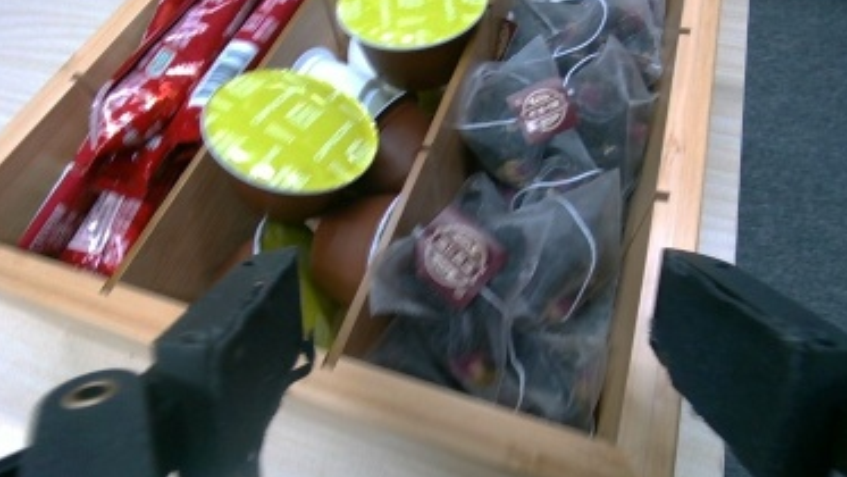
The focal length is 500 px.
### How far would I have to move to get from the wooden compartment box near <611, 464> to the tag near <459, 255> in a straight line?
66 mm.

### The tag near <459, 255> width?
24 mm.

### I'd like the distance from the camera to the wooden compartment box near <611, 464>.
105 mm.

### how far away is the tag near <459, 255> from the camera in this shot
143 mm.

